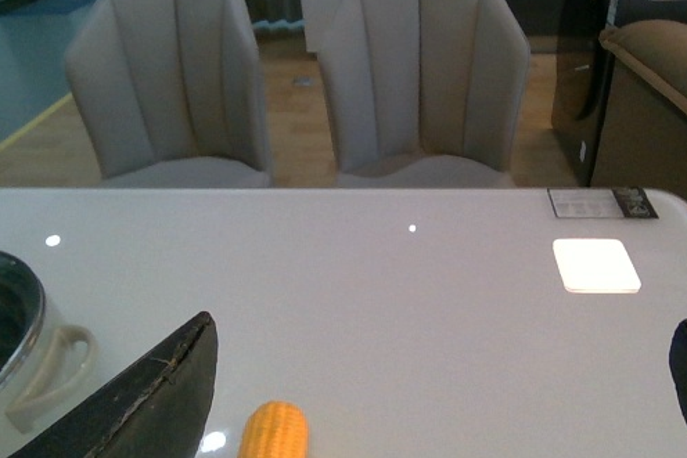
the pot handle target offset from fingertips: 24.0 centimetres left, 21.1 centimetres down and 16.8 centimetres forward.
